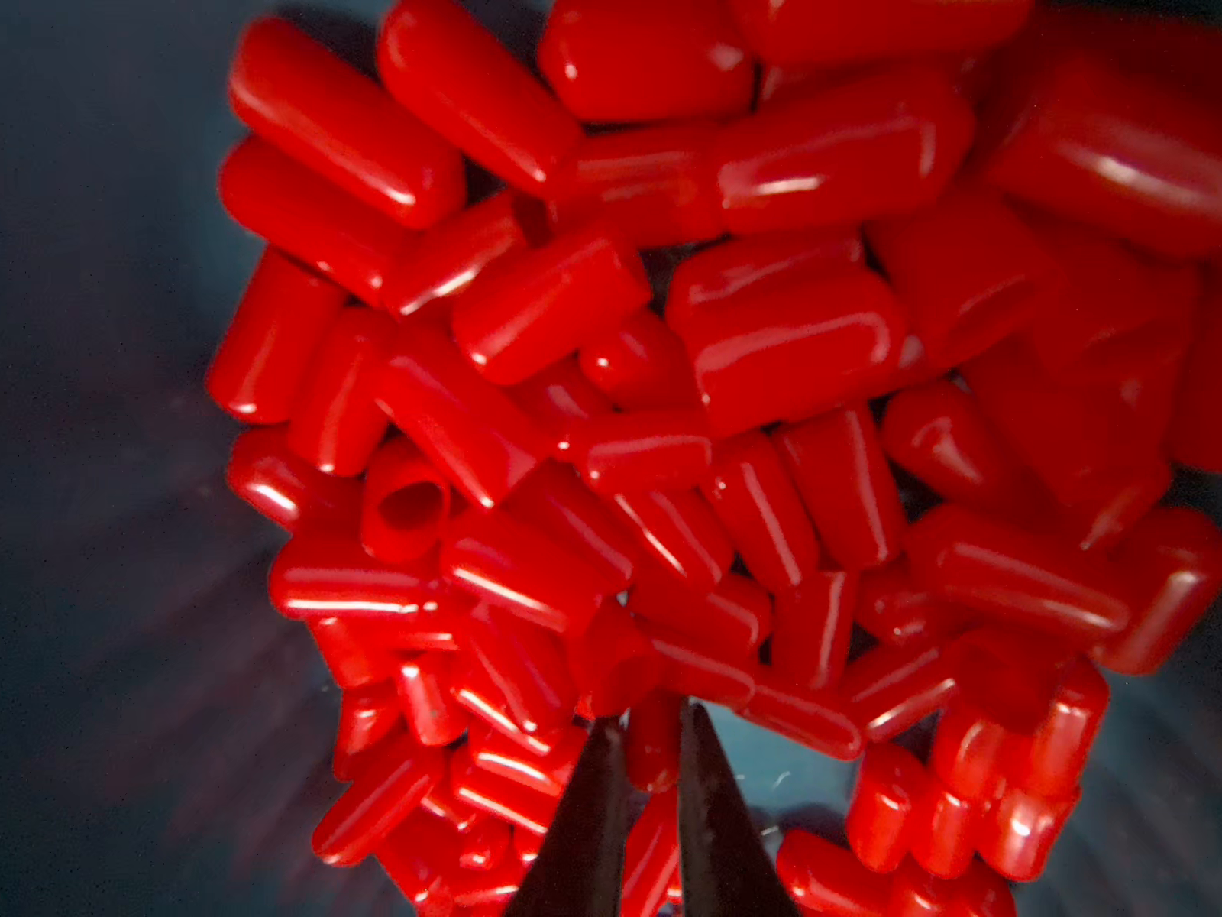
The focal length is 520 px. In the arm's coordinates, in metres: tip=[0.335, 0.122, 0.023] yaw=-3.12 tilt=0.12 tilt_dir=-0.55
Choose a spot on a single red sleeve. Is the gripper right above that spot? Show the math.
Single red sleeve: at (651, 753)
Going straight down, the gripper lands at: (648, 739)
Error right in the image ≈ 0.001 m
Error up in the image ≈ 0.002 m
Image right, in the arm's axes = (cos(yaw), sin(yaw)) = (cos(-3.12), sin(-3.12)) = (-1.000, -0.022)
Image up, in the arm's axes = (-sin(yaw), cos(yaw)) = (0.022, -1.000)
Move = error right × image right + error up × image up = 0.001 × (-1.000, -0.022) + 0.002 × (0.022, -1.000) = (-0.001, -0.002) m
New position = tip + move = (0.335, 0.122) + (-0.001, -0.002) = (0.334, 0.120) m
Length of the move = √((-0.001)² + (-0.002)²) = 0.002 m
Lined up (within 0.02 m)? 0.002 < 0.02, so yes
